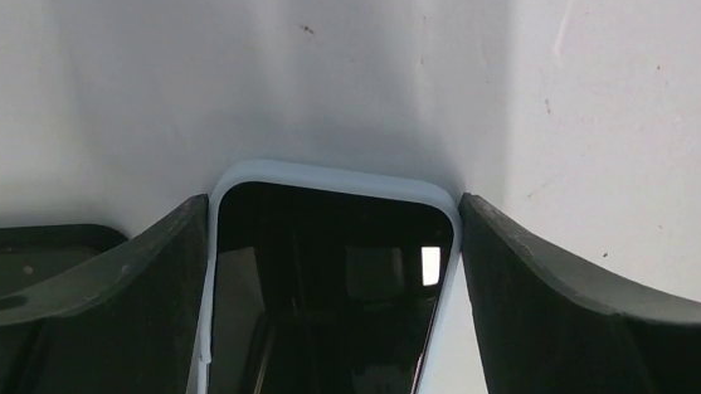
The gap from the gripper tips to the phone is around two centimetres.
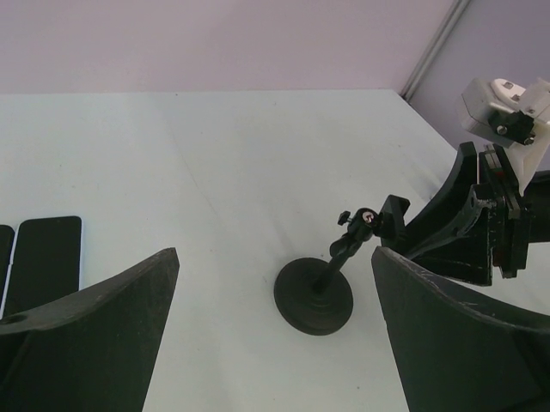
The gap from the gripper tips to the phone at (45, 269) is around thirty-six centimetres.
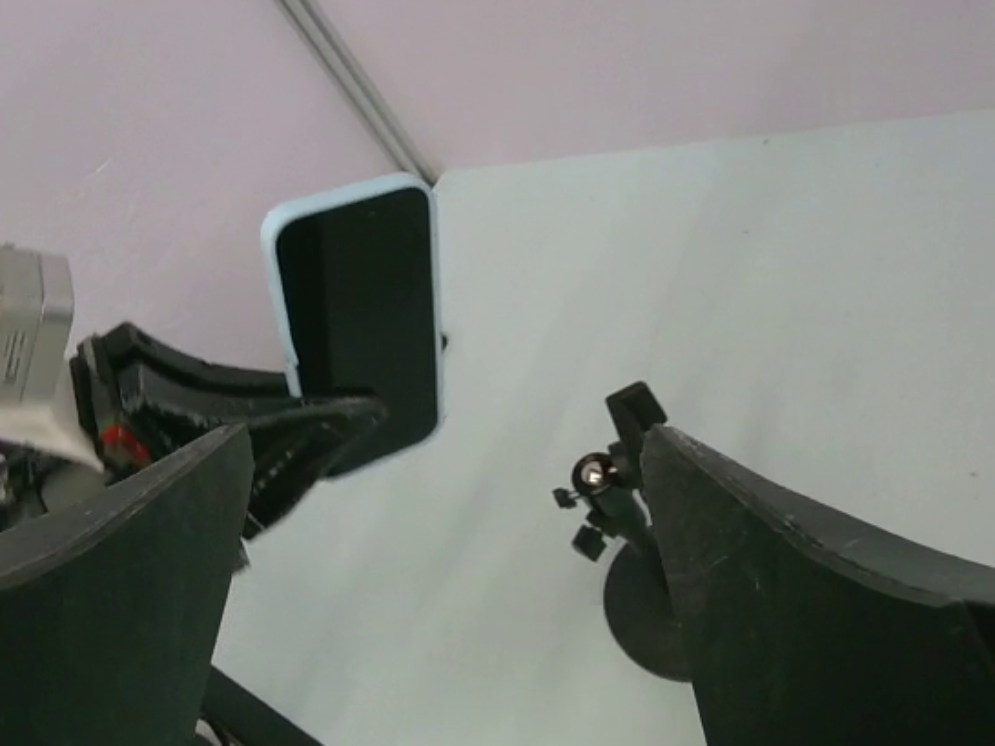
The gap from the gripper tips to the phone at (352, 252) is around sixteen centimetres.
